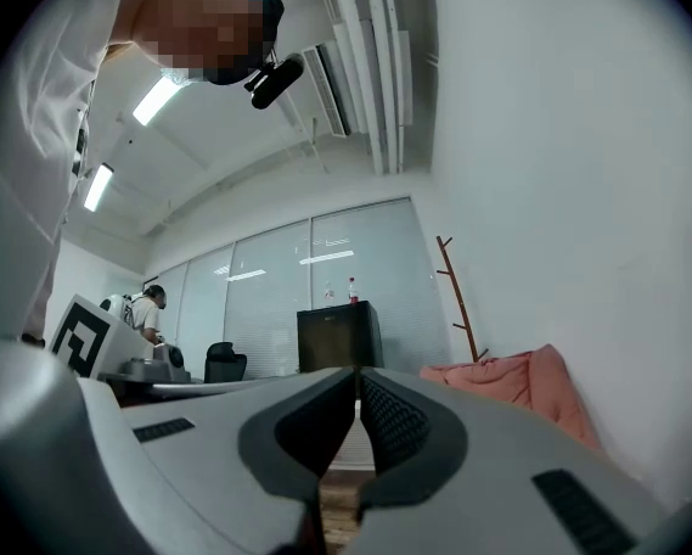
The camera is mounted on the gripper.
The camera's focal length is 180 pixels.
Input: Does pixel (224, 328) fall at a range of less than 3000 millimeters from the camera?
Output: yes
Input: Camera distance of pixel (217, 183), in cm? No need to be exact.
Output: I'd say 251 centimeters.
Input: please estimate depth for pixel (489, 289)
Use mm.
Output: Depth: 987 millimeters.
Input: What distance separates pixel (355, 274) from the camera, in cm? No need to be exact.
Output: Roughly 158 centimeters.
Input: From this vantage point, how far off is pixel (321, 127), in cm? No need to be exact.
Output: I'd estimate 181 centimeters.
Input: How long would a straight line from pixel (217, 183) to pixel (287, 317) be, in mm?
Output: About 2634 millimeters apart.
